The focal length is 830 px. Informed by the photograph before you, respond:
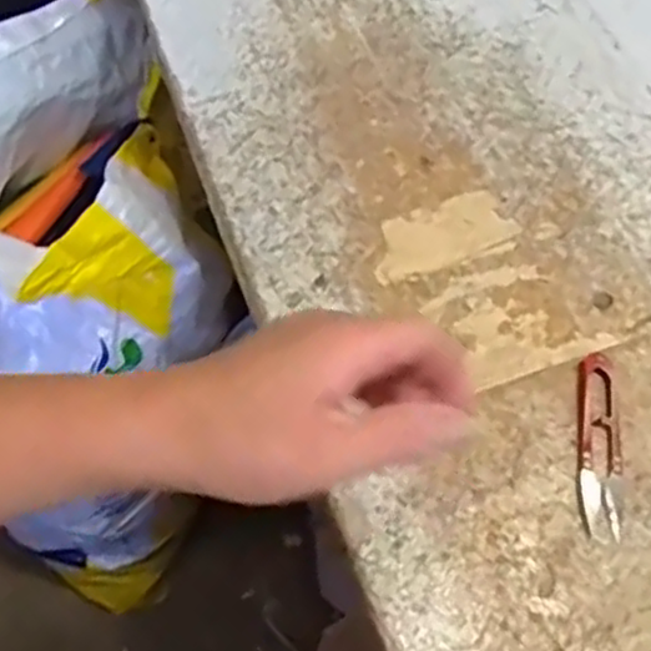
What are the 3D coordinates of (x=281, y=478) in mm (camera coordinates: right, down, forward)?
(-15, 50, 280)

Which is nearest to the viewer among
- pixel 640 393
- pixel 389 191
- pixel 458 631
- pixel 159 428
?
pixel 159 428

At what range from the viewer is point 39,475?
10.93 inches

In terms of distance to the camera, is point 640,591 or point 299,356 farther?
point 640,591

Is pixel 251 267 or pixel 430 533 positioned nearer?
pixel 430 533

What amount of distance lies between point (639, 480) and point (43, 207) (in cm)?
63.5

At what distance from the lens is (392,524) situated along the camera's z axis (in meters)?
0.502

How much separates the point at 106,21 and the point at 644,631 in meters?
0.717

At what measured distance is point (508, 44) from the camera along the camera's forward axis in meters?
0.697

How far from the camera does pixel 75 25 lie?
80.8cm

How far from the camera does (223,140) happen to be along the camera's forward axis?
625 mm

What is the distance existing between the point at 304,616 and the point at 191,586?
176mm

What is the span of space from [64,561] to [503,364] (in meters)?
0.795

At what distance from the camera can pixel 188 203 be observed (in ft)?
2.837

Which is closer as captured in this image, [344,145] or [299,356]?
[299,356]

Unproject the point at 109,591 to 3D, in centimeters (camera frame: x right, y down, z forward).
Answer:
(-29.8, 36.5, 117.0)

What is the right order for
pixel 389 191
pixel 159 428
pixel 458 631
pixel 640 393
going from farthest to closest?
pixel 389 191 → pixel 640 393 → pixel 458 631 → pixel 159 428

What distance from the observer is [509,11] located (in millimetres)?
714

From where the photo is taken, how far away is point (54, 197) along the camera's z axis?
87.3cm

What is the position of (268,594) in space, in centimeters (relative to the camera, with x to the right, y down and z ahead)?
(-8.5, 40.0, 127.4)

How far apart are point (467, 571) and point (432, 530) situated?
0.098 ft

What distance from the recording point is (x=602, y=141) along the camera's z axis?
65.2 centimetres

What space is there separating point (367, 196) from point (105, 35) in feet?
1.281
